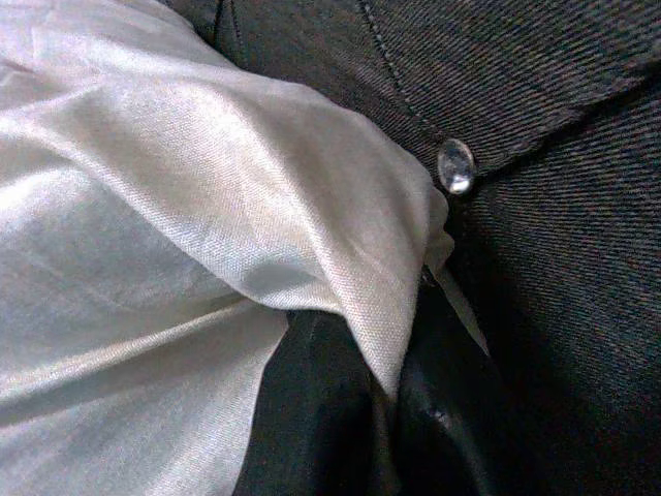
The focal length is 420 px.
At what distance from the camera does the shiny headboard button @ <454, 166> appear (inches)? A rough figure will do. 4 inches
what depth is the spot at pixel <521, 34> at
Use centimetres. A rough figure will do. 7 centimetres
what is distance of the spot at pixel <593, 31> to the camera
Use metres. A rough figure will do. 0.06 metres
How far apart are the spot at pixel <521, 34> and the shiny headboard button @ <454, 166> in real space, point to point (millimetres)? 31 millimetres
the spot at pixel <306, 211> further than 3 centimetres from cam yes
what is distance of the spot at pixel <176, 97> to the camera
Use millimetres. 75 millimetres
